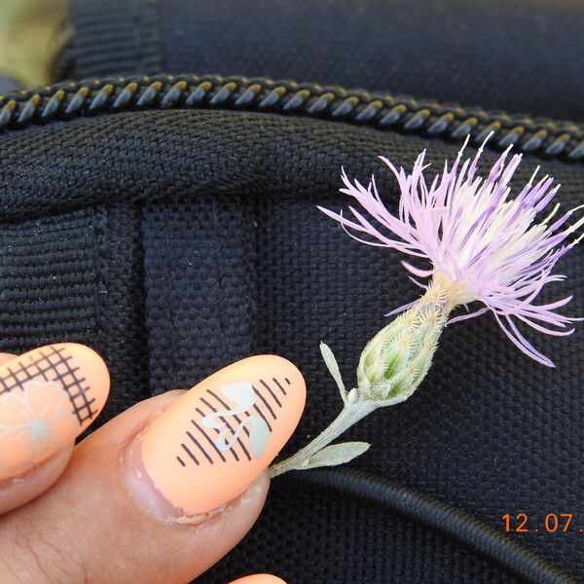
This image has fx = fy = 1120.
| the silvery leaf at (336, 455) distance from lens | 108 mm |
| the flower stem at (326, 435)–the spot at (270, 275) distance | 18 mm |
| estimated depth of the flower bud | 102 mm |
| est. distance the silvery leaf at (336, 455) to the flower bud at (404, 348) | 13 mm |
